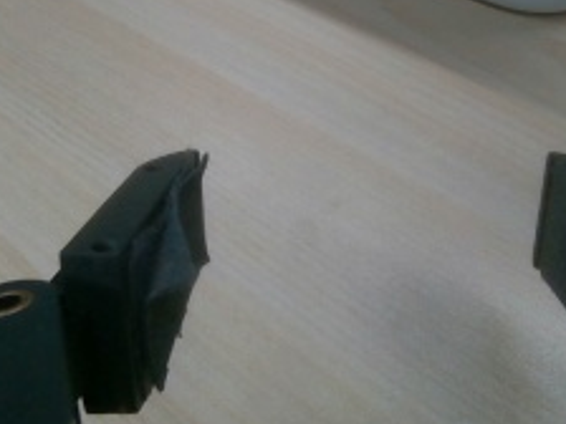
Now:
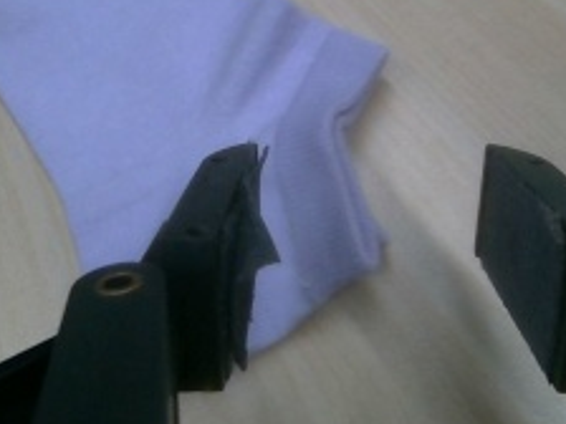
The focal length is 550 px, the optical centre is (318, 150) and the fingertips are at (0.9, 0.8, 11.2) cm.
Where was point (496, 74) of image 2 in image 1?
[12, 40]
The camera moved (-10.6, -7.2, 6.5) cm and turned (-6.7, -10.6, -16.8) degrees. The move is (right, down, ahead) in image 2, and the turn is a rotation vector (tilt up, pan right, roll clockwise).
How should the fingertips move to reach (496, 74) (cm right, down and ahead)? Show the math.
Match in image 1: (12, 40)
Lens distortion: small
Without the rotation = (12, 40) rotated by (6.7, 10.6, 16.8) degrees = (175, -85)
Disparity in x = 175 − 496 = -321 px
Pixels from centre = 175 − 318 = -143 px
Depth = (focal length × move right − pixels from centre × move ahead) / disparity = (550 × (-10.6) − (-143) × 6.5) / (-321) = (-5830 − (-929.5)) / (-321) = -4900.5 / (-321) = 15.3 cm
Right of the camera = (x − centre x) × depth / focal length = (496 − 318) × 15.3 / 550 = 5.0 cm
Down from the camera = (y − centre y) × depth / focal length = (74 − 150) × 15.3 / 550 = -2.1 cm
Offset = (right, down, depth) − fingertips = (5.0, -2.1, 15.3) − (0.9, 0.8, 11.2) = (4.1, -2.9, 4.1) cm
Would closing now pinch that exact spot? no
